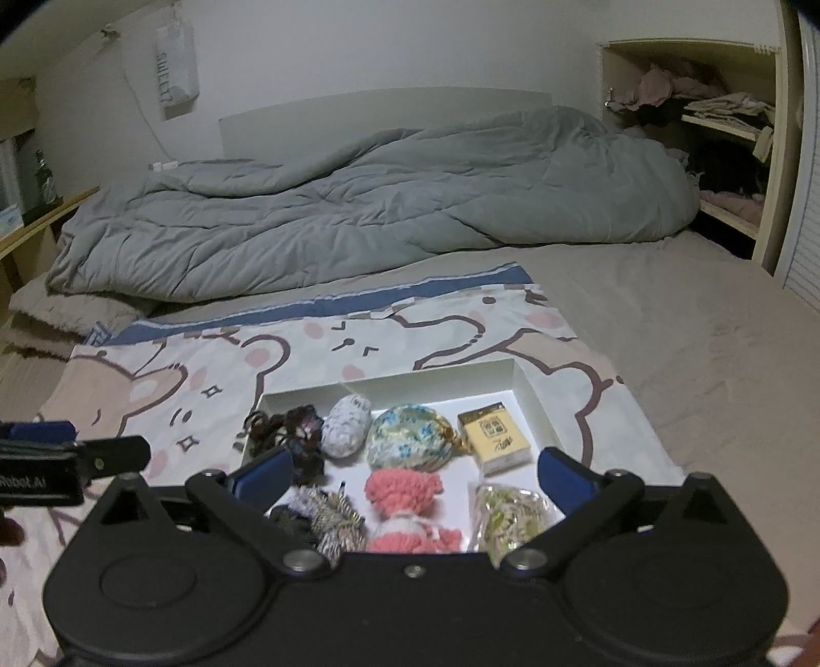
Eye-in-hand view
Q1. How wide is the small yellow carton, for grasping purposes? I need it in inches. Digits only.
A1. 2.2

Q2. From the camera's point of view, is the shallow white box or the small yellow carton farther away?
A2. shallow white box

Q3. Out of the green-patterned packet and the floral pouch, which is closer in?
A3. green-patterned packet

